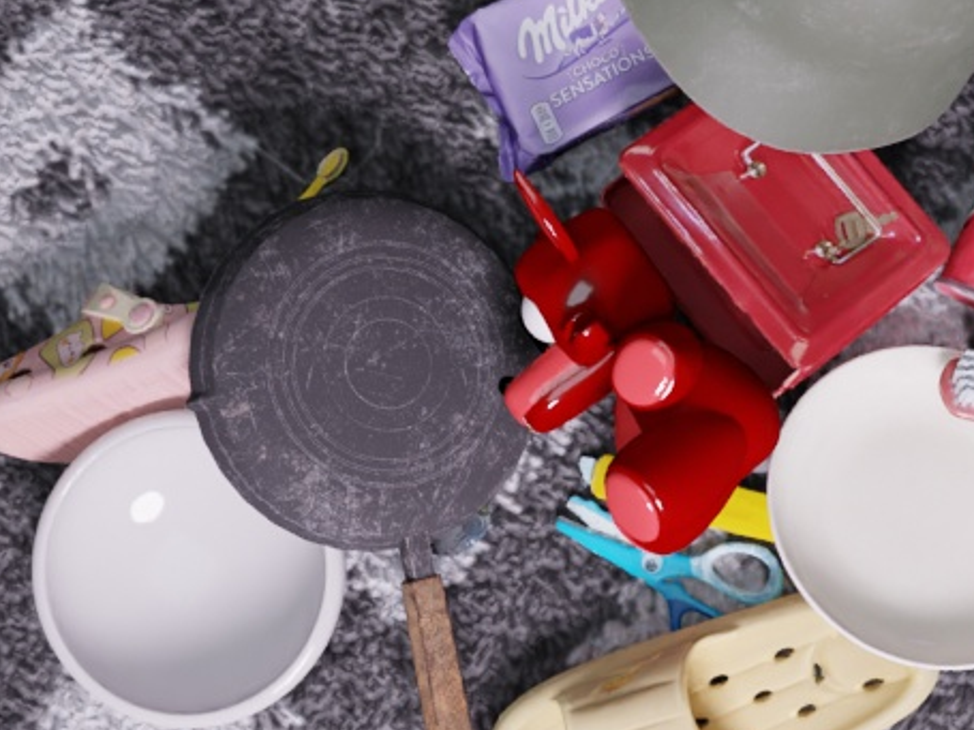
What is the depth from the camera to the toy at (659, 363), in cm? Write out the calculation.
Opposite edges: (518, 174), (762, 461)
True span parallel to the image plane ≈ 20.0 cm
Span in pixels = √((762 - 518)² + (461 - 174)²) = 377 px
Focal length ≈ 1960 px
Distance = focal length × true span / span in pixels = 1960 × 20.0 / 377 = 104.0 cm
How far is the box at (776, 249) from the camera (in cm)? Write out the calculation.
Opposite edges: (680, 109), (864, 333)
True span parallel to the image plane ≈ 16.0 cm
Span in pixels = √((864 - 680)² + (333 - 109)²) = 290 px
Distance = focal length × true span / span in pixels = 1960 × 16.0 / 290 = 108.1 cm
